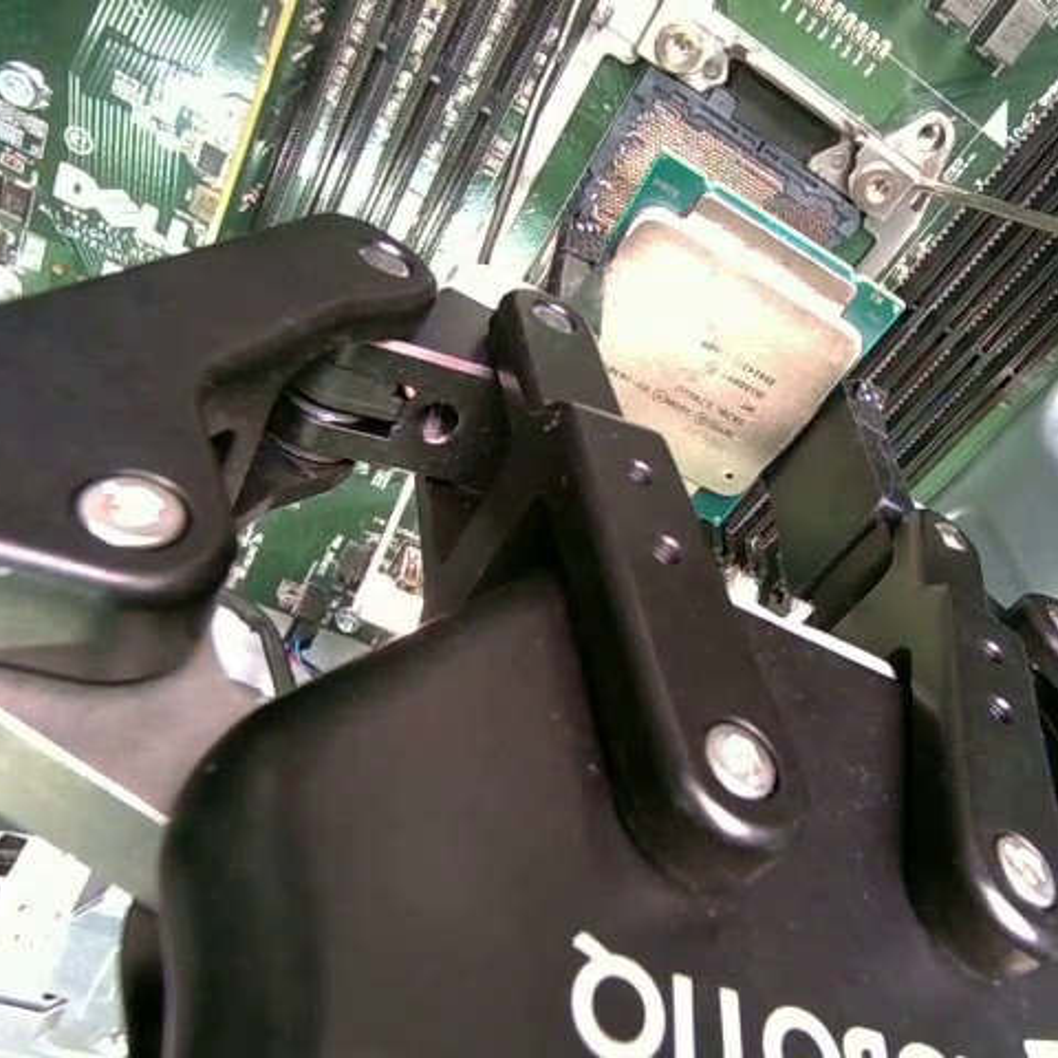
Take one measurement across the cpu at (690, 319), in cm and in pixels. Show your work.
True span ≈ 4.4 cm
Edge pixels: (608, 262), (818, 407)
Span in pixels = √((818 − 608)² + (407 − 262)²) = 255 px
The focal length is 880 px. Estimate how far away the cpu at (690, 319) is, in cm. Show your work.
Distance = focal length × true span / span in pixels = 880 × 4.4 / 255 = 15.2 cm
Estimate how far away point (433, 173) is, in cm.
16.8
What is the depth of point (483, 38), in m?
0.154
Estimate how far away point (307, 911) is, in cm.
5.1
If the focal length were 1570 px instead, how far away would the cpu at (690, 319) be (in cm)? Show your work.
Distance = focal length × true span / span in pixels = 1570 × 4.4 / 255 = 27.1 cm
